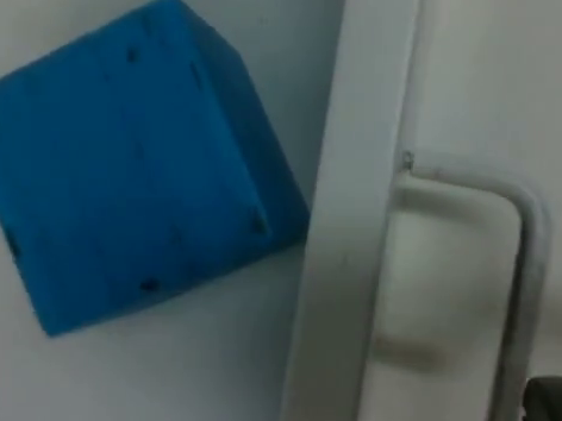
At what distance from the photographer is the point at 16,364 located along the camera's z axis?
209mm

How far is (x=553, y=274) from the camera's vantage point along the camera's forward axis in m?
0.166

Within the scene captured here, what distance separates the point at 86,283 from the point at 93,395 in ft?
0.216

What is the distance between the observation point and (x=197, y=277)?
142 millimetres

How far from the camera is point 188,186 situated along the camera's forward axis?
14.2 centimetres

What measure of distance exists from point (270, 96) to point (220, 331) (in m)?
0.063

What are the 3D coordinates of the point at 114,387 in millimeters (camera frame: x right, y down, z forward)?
(-45, 48, 199)

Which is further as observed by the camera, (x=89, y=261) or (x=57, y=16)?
(x=57, y=16)

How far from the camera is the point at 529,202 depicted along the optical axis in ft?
0.549

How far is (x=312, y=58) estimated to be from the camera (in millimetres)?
187

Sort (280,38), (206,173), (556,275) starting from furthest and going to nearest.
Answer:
(280,38)
(556,275)
(206,173)

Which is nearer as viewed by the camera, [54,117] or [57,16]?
[54,117]

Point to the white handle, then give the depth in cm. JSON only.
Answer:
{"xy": [523, 289], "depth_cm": 16.7}

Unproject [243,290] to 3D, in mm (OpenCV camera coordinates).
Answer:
(-10, 21, 189)

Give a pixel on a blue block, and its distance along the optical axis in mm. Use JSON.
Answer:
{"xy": [125, 218], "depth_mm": 146}

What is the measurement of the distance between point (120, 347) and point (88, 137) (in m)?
0.073

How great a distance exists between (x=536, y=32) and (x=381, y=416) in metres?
0.097

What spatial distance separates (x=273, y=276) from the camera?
0.187m

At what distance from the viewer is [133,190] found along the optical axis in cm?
14.5
